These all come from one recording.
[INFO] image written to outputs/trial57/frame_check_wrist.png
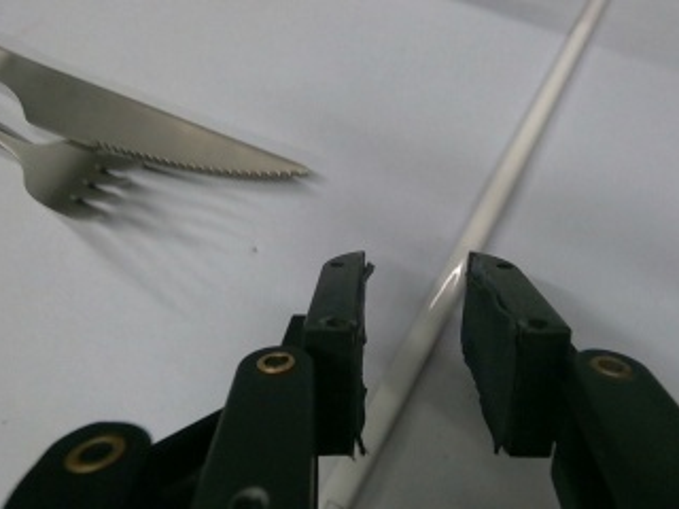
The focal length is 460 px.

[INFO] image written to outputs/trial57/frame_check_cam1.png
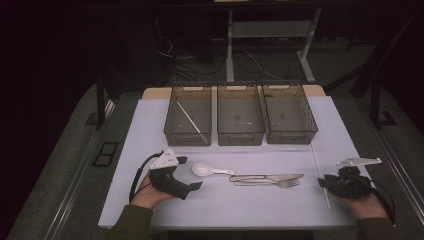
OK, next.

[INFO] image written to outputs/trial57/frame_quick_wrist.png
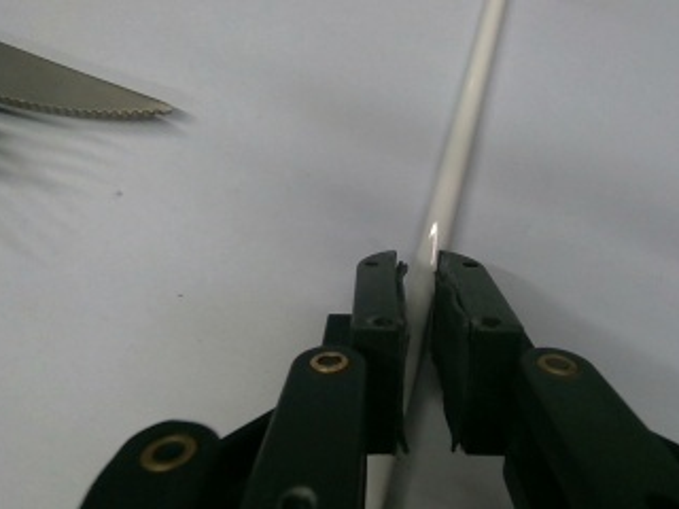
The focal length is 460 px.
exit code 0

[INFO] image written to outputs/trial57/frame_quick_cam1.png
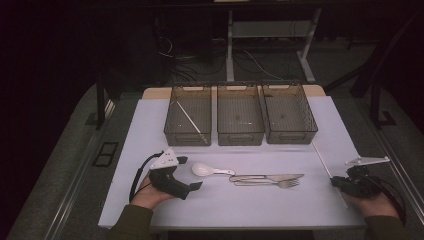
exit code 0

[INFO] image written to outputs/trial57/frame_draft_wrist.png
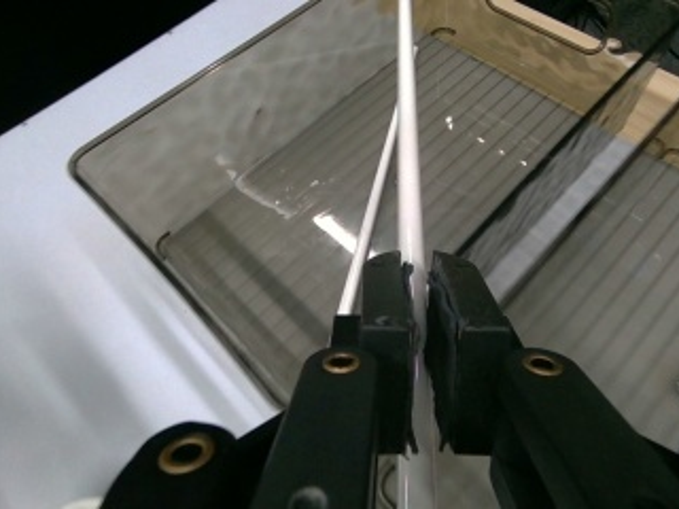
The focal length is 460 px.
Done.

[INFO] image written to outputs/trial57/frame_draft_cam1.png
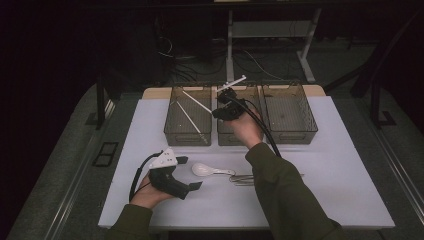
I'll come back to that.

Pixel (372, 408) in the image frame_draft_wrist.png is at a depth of 6 centimetres.
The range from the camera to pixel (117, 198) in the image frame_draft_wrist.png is 23 centimetres.
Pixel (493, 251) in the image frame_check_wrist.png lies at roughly 12 centimetres from the camera.
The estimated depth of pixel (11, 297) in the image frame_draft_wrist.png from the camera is 27 centimetres.
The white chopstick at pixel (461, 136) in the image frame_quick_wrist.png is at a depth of 12 centimetres.
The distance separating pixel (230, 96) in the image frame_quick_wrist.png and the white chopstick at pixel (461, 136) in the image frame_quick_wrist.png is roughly 7 centimetres.
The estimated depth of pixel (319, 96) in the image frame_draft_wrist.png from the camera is 29 centimetres.
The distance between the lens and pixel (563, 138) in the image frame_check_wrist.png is 13 centimetres.
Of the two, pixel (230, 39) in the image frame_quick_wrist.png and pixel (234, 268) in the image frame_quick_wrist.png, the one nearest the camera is pixel (234, 268) in the image frame_quick_wrist.png.
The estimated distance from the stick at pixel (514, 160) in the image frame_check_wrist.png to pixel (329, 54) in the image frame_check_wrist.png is 7 centimetres.
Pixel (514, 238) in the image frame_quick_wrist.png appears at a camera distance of 11 centimetres.
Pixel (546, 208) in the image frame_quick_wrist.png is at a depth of 11 centimetres.
